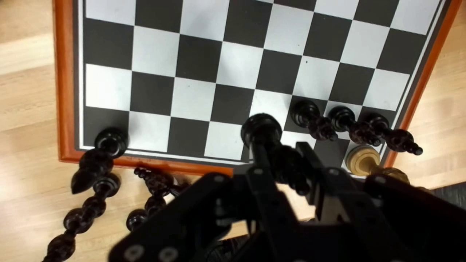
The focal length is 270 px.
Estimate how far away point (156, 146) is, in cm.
27.9
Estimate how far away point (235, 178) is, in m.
0.13
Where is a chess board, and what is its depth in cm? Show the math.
Location: (193, 95)
Endpoints: (74, 83), (417, 83)
Apparent size = 417 - 74 = 343 px
Physical size ~ 34.5 cm
Distance = focal length * physical size / apparent size = 270 * 34.5 / 343 = 27.2 cm
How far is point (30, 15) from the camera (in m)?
0.24
